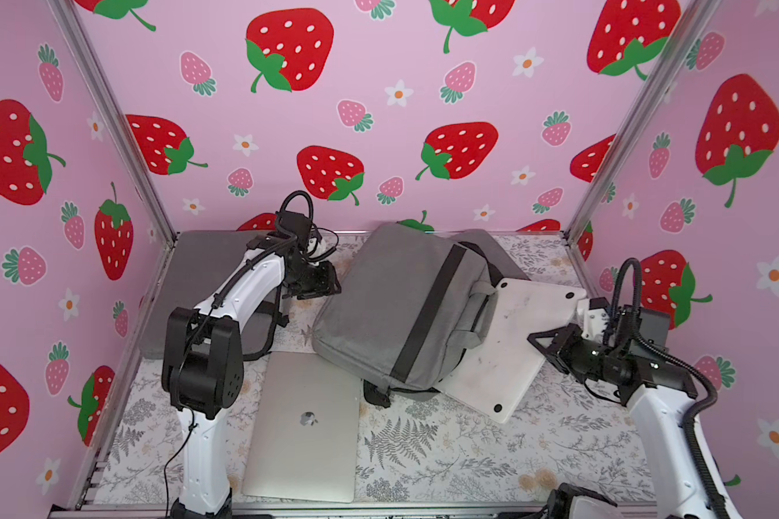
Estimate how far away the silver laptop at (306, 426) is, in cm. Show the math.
Real size ≈ 23.2 cm
Endpoints: (251, 423), (360, 430)
Size in pixels = √((360 − 251)² + (430 − 423)²) = 109 px
Focal length ≈ 420 px
Depth = focal length × real size / size in pixels = 420 × 23.2 / 109 = 89.4 cm
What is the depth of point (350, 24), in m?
0.844
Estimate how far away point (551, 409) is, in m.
0.907
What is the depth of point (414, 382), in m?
0.873
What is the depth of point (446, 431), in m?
0.882
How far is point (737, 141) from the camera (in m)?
0.737
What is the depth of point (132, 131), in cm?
101.2
